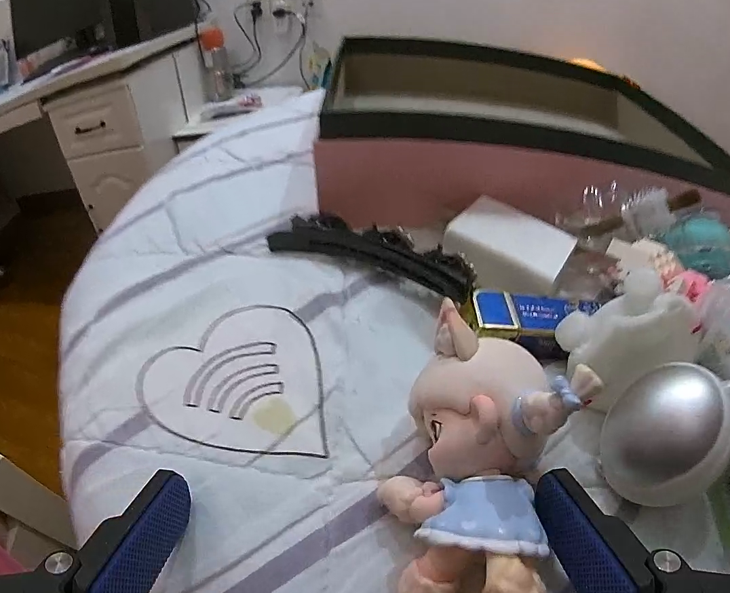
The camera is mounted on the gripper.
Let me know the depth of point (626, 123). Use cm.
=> Depth: 32.7 cm.
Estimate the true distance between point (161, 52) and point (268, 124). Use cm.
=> About 95.3 cm apart.
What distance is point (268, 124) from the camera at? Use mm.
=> The camera is 301 mm from point (268, 124).
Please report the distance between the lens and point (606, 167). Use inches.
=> The camera is 6.8 in from point (606, 167).
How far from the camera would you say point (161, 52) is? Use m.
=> 0.912 m.
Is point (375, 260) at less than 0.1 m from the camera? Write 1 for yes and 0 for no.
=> 0
